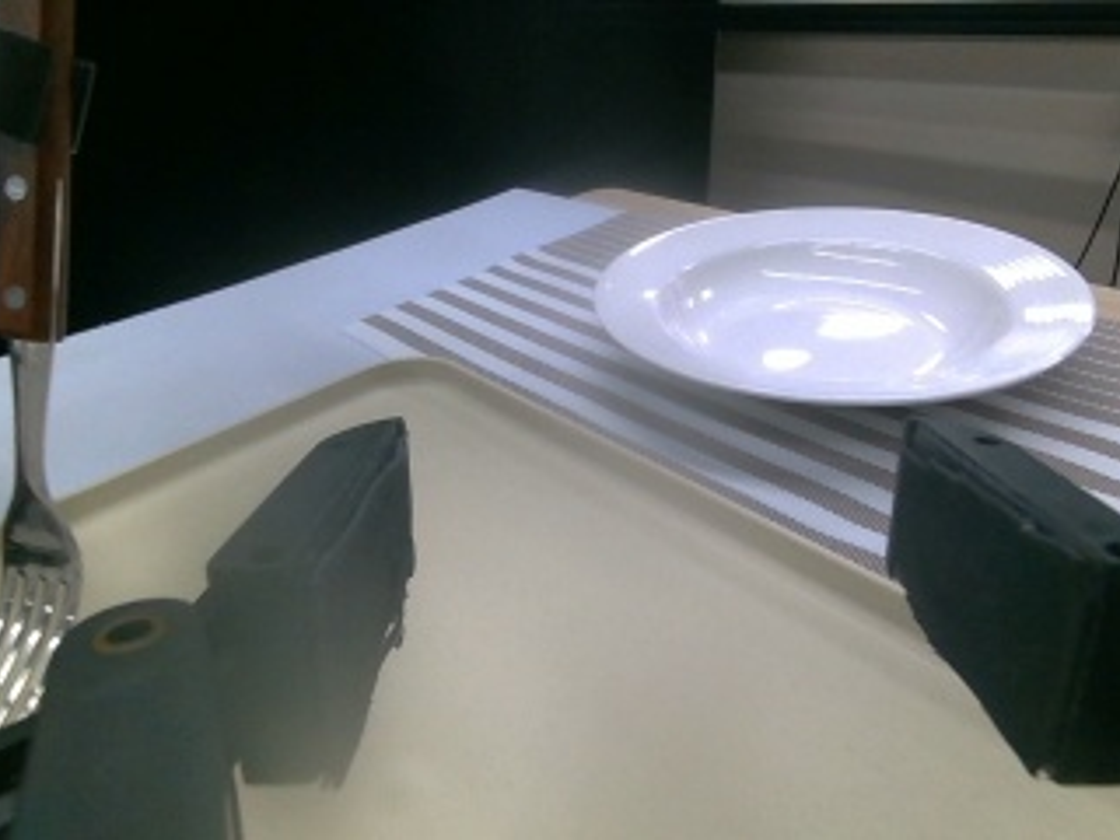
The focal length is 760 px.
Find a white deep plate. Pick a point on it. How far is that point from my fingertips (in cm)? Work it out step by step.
Where the fingertips would meet: pixel (643, 463), depth: about 11.2 cm
White deep plate: pixel (838, 306), depth: about 38.7 cm
Forward = object depth - fingertip depth = 38.7 - 11.2 = 27.5 cm
Right of the fingertips: about 12.1 cm
Down from the fingertips: about -6.4 cm
Distance = sqrt(forward^2 + right^2 + down^2) = sqrt(27.5^2 + 12.1^2 + (-6.4)^2) = 30.7 cm
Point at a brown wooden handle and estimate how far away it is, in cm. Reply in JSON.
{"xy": [40, 208], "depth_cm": 18.9}
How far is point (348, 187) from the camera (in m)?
0.826
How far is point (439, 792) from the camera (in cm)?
18.6
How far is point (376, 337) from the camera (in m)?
0.419
